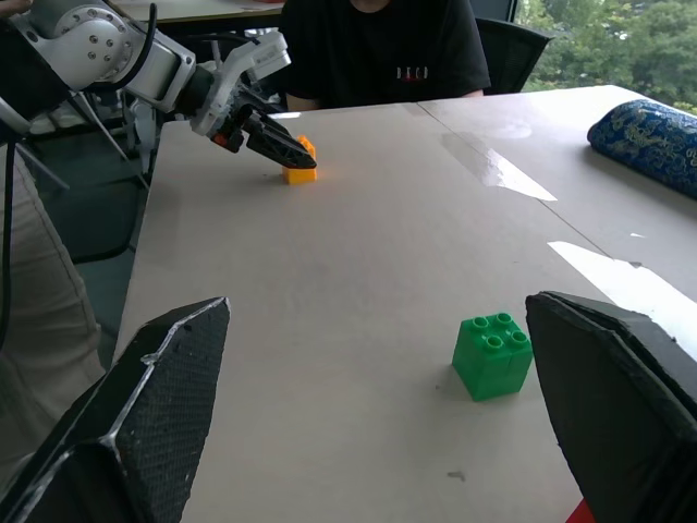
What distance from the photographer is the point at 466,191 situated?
1.438 ft

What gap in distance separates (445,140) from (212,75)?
0.966ft

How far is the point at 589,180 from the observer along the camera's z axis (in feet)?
1.504

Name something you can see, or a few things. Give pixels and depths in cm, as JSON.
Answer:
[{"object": "green cube", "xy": [492, 354], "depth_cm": 22.3}]

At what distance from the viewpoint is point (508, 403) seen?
9.45 inches

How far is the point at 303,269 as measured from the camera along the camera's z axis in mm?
336

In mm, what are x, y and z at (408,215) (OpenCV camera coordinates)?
(61, -43, 399)

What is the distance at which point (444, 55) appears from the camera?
82.1 cm

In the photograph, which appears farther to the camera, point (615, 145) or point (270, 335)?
point (615, 145)

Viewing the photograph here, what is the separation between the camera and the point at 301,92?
0.872 m

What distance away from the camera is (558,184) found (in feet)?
1.484

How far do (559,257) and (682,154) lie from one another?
0.207m

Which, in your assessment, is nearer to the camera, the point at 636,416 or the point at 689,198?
the point at 636,416

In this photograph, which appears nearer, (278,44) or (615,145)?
(278,44)

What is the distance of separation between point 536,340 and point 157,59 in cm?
38.7

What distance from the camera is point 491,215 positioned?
401mm

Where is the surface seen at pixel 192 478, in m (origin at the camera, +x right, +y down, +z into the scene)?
(-0.027, 0.039, 0.077)

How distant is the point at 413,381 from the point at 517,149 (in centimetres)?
38.3
